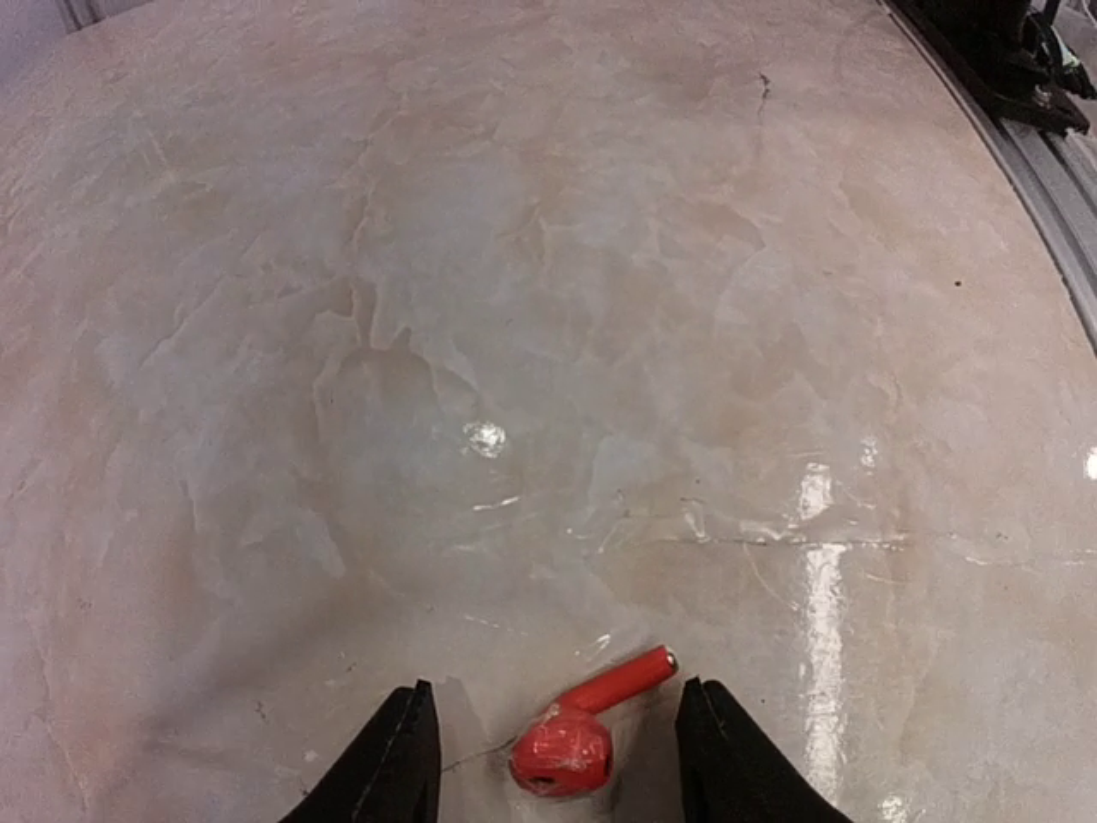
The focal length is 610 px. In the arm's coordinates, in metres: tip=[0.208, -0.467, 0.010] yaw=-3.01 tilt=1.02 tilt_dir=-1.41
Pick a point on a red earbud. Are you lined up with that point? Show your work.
Red earbud: pixel (592, 729)
Where the gripper would land if lowered straight down: (557, 712)
Offset right in the image ≈ 0.006 m
Offset up in the image ≈ -0.004 m
Image right, in the arm's axes = (cos(yaw), sin(yaw)) = (cos(-3.01), sin(-3.01)) = (-0.991, -0.131)
Image up, in the arm's axes = (-sin(yaw), cos(yaw)) = (0.131, -0.991)
Move = offset right × image right + offset up × image up = 0.006 × (-0.991, -0.131) + (-0.004) × (0.131, -0.991) = (-0.006, 0.003) m
Goal = tip + move = (0.208, -0.467) + (-0.006, 0.003) = (0.202, -0.464) m
Length of the move = √((-0.006)² + 0.003²) = 0.007 m
Lined up (within 0.02 m)? 0.007 < 0.02, so yes
